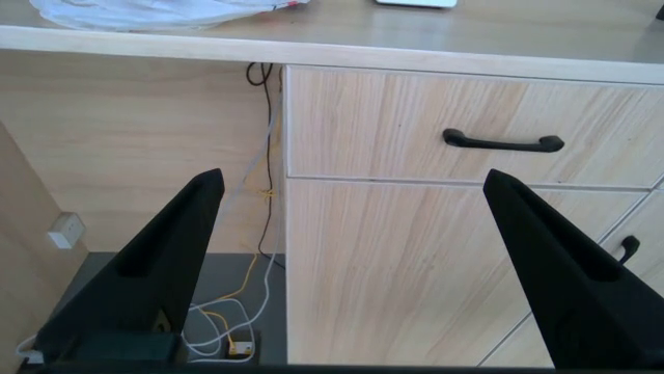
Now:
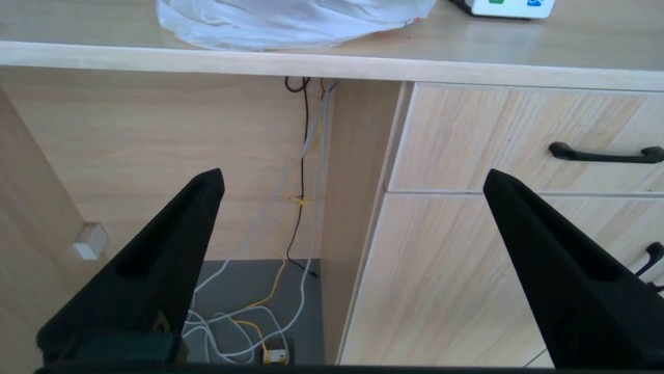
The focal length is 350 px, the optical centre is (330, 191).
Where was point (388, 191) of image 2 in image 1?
[288, 176]
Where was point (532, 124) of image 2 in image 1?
[418, 109]
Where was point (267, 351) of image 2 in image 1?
[233, 343]
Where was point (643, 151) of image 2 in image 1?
[541, 139]
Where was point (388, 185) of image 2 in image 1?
[287, 170]
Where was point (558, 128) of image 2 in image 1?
[447, 114]
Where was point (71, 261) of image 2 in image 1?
[45, 250]
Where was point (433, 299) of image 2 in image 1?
[365, 290]
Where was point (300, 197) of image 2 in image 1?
[268, 191]
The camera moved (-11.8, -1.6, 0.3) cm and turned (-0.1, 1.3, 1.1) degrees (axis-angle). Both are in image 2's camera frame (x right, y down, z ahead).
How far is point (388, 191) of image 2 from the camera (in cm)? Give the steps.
In image 1: (288, 176)
Lens distortion: small
With the camera's turn undone = (288, 176) rotated by (0.1, -1.3, -1.1) degrees = (280, 176)
Parallax in x = 280 − 388 = -108 px
Pixels from centre = 280 − 330 = -50 px
Depth = (focal length × move right − pixels from centre × move ahead) ÷ parallax = (350 × (-11.8) − (-50) × 0.3) ÷ (-108) = (-4130 − (-15)) ÷ (-108) = -4115 ÷ (-108) = 38.1 cm
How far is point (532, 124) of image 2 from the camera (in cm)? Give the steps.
In image 1: (418, 109)
Lens distortion: small
With the camera's turn undone = (418, 109) rotated by (0.1, -1.3, -1.1) degrees = (408, 107)
Parallax in x = 408 − 532 = -124 px
Pixels from centre = 408 − 330 = 78 px
Depth = (focal length × move right − pixels from centre × move ahead) ÷ parallax = (350 × (-11.8) − 78 × 0.3) ÷ (-124) = (-4130 − 23.4) ÷ (-124) = -4153.4 ÷ (-124) = 33.5 cm
